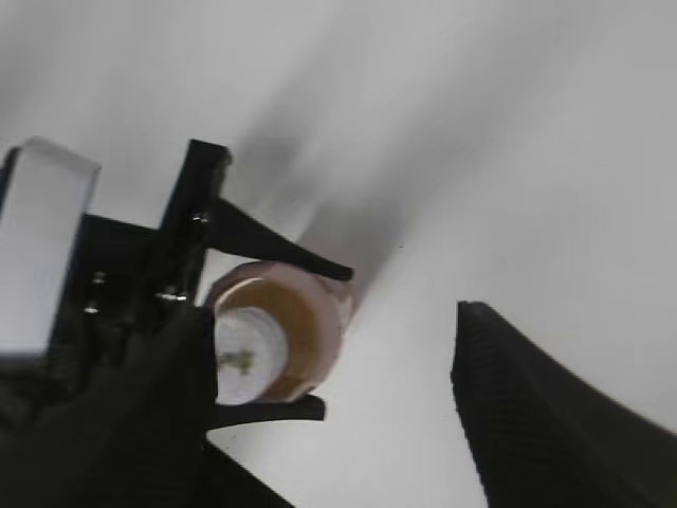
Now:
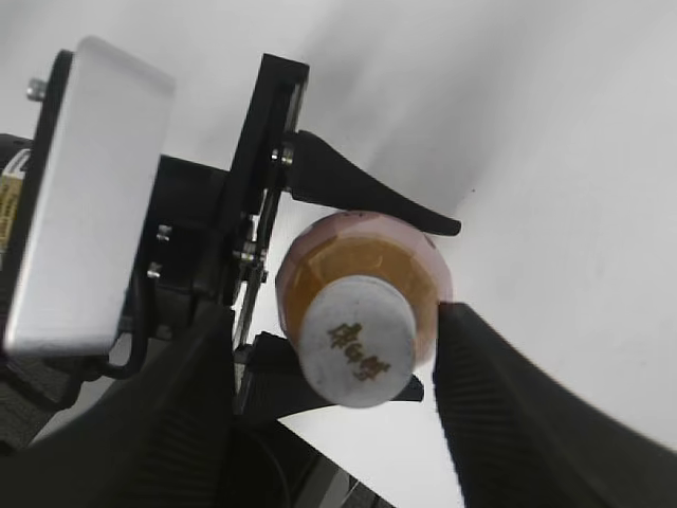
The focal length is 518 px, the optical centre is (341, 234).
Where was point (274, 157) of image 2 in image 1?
[196, 218]
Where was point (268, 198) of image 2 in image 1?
[192, 250]
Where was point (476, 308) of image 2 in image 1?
[414, 349]
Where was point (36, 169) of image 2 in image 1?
out of view
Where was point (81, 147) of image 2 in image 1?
[24, 215]
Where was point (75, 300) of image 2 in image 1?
[14, 322]
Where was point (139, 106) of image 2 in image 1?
[66, 186]
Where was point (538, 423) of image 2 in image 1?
on the gripper
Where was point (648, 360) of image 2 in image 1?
hidden
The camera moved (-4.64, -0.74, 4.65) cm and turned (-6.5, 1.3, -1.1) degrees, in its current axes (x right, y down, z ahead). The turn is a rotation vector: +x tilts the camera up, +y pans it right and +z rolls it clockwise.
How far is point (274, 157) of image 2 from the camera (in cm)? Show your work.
Same point in image 1: (196, 218)
Lens distortion: small
Corrected for the turn = (196, 218) rotated by (6.5, -1.3, 1.1) degrees = (183, 155)
Shift in x = 183 - 274 = -91 px
Pixels from centre = 183 - 341 = -158 px
Depth = (focal length × move right - pixels from centre × move ahead) / shift = (518 × (-4.64) - (-158) × 4.65) / (-91) = (-2403.52 - (-734.7)) / (-91) = -1668.82 / (-91) = 18.3 cm
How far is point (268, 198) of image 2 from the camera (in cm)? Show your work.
Same point in image 1: (192, 250)
Lens distortion: small
Corrected for the turn = (192, 250) rotated by (6.5, -1.3, 1.1) degrees = (179, 188)
Shift in x = 179 - 268 = -89 px
Pixels from centre = 179 - 341 = -162 px
Depth = (focal length × move right - pixels from centre × move ahead) / shift = (518 × (-4.64) - (-162) × 4.65) / (-89) = (-2403.52 - (-753.3)) / (-89) = -1650.22 / (-89) = 18.5 cm
